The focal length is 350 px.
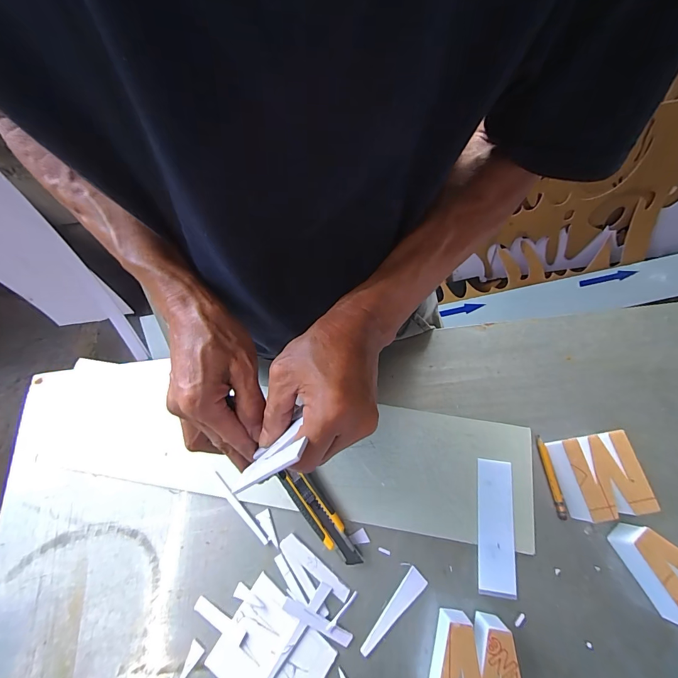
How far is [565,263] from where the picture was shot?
128.9 cm

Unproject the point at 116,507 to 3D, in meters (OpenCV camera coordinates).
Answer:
(-0.270, 0.205, 0.425)

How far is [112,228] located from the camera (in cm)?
28.2

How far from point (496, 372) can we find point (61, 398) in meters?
0.589

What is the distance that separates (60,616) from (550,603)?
0.531 m

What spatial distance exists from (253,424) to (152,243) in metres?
0.167

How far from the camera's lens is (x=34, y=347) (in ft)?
4.459

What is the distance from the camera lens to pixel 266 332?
32.5 centimetres

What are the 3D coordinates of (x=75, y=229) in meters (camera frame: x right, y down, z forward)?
(-0.818, -0.340, 1.088)

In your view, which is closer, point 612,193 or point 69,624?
point 69,624

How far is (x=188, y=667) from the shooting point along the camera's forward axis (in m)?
0.362

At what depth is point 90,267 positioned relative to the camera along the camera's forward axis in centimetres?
111.7

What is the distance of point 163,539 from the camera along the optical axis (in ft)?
1.337

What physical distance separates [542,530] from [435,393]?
0.615 feet

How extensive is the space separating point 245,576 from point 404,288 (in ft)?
1.187

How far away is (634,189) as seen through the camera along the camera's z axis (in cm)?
113.0

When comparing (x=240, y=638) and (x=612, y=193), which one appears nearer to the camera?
(x=240, y=638)

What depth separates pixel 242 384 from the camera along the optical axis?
27.1cm

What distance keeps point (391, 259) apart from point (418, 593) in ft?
1.163

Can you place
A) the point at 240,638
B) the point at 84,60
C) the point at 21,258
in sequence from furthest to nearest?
the point at 21,258
the point at 240,638
the point at 84,60

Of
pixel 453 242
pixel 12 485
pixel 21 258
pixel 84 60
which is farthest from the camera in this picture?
pixel 21 258

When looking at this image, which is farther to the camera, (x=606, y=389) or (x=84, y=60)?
(x=606, y=389)

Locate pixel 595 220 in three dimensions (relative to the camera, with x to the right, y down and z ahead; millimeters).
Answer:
(896, -411, 1214)
